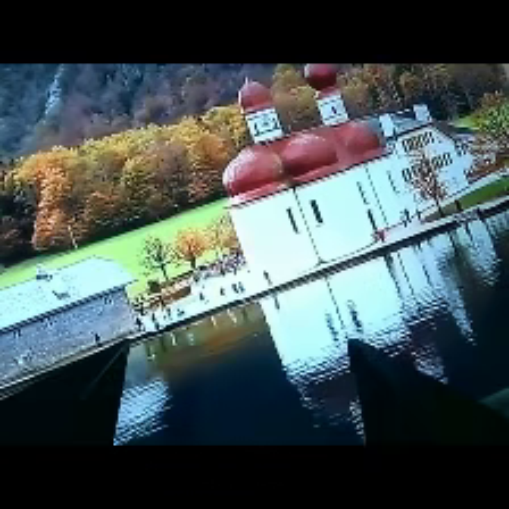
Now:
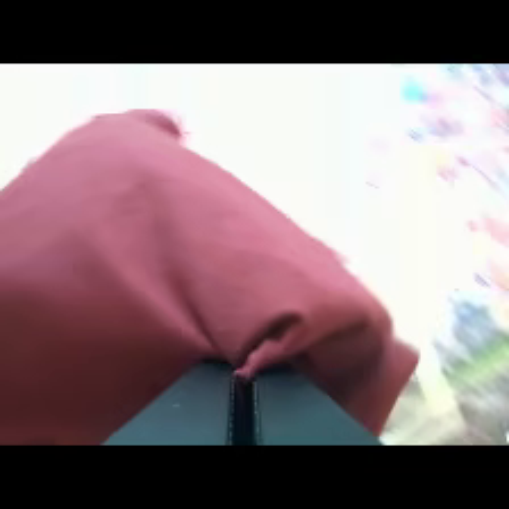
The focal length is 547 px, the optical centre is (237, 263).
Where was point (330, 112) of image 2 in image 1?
out of view
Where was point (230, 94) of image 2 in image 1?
out of view
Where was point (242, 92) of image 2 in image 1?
out of view
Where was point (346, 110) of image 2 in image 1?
out of view
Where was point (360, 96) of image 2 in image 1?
out of view
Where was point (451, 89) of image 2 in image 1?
out of view
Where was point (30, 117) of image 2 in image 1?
out of view
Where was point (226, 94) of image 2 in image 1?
out of view
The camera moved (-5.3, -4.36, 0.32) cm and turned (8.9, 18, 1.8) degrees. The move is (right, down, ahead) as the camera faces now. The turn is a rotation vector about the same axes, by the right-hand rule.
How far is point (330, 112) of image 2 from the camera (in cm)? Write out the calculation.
Same point in image 1: out of view, so can't triangulate
Depth ≈ 65.2 cm
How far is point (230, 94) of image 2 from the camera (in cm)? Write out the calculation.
Same point in image 1: out of view, so can't triangulate
Depth ≈ 60.5 cm
